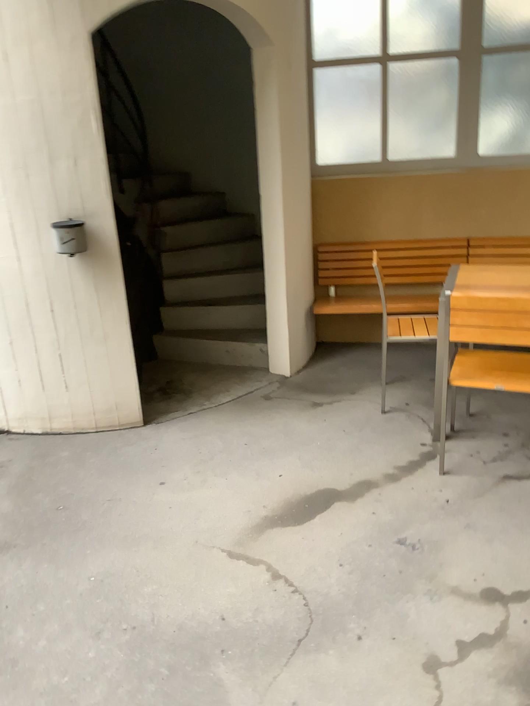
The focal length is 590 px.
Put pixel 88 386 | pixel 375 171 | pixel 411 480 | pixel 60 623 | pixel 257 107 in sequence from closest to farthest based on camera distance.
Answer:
pixel 60 623 → pixel 411 480 → pixel 88 386 → pixel 257 107 → pixel 375 171

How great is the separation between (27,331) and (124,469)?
915mm

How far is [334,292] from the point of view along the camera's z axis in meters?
4.32

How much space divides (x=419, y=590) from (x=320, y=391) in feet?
5.76

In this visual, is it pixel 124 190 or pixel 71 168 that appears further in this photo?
pixel 124 190

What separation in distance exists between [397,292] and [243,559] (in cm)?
261

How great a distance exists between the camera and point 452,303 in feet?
8.09

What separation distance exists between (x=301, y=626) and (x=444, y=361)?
1.43 m

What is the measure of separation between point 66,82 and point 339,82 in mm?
2143

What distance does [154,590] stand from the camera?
79.2 inches

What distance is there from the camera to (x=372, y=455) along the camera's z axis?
2807 millimetres

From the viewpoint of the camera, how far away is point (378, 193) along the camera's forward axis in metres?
4.22

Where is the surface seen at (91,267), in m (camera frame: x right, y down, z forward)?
(-0.88, -0.40, 2.99)

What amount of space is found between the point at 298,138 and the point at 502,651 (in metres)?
3.31

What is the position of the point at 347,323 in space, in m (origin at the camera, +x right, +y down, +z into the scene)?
(0.65, -0.17, 4.52)

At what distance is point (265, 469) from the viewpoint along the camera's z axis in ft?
9.06

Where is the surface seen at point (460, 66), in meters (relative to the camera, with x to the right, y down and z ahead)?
(1.33, -1.89, 3.97)

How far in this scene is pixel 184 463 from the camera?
286 centimetres

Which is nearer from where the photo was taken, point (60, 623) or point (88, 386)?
point (60, 623)

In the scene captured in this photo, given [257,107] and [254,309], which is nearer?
[257,107]

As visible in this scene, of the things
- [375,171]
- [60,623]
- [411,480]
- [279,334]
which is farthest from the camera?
[375,171]

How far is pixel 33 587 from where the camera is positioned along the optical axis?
6.78 feet

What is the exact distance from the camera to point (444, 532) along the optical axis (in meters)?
2.22
